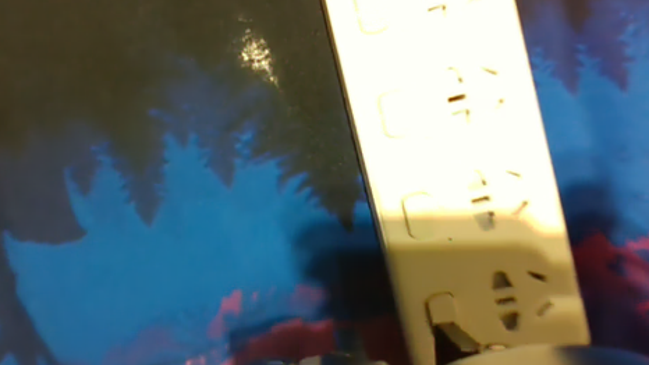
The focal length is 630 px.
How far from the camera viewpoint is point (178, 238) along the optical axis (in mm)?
280

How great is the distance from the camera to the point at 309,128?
0.280m

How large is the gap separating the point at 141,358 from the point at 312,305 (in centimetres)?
8.2

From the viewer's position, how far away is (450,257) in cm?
25.7

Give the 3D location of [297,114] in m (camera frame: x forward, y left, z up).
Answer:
(0.280, 0.012, 0.030)

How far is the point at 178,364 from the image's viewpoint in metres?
0.282

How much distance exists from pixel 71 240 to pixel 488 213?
181 mm

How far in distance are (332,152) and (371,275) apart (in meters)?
0.058

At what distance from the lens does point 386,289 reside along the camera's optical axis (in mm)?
285

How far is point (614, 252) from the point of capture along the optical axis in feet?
0.945

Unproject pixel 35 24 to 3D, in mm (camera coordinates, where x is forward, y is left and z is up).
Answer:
(273, 127, 69)

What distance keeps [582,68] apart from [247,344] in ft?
0.631

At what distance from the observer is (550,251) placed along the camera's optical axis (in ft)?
0.846

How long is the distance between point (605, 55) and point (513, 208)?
0.086 meters

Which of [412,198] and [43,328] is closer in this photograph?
[412,198]

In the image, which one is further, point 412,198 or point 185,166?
point 185,166

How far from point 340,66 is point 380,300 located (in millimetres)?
106

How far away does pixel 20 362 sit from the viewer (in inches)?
10.98

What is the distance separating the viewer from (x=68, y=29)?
0.898 ft

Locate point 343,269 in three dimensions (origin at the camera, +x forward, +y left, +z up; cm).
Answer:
(28.4, -0.8, -3.9)
